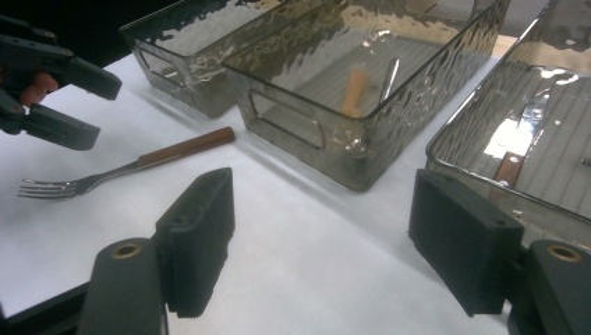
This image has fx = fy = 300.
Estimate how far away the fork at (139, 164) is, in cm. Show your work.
Real size ≈ 21.8 cm
Edges: (20, 196), (233, 140)
Apparent size = √((233 − 20)² + (196 − 140)²) = 220 px
Distance = focal length × real size ÷ apparent size = 300 × 21.8 ÷ 220 = 29.7 cm
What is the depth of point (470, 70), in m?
0.305
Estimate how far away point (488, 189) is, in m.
0.144
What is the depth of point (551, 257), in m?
0.061
